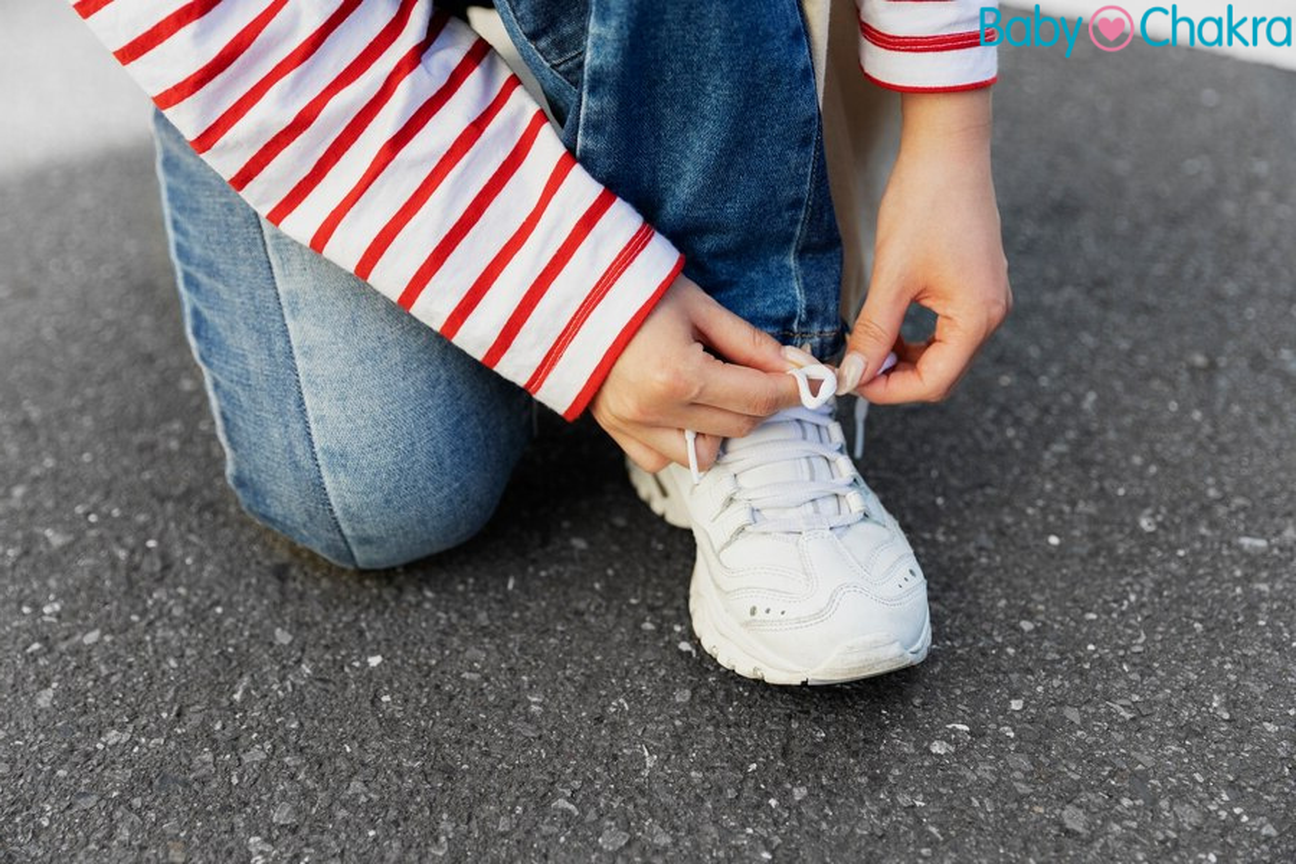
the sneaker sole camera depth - 964 millimetres
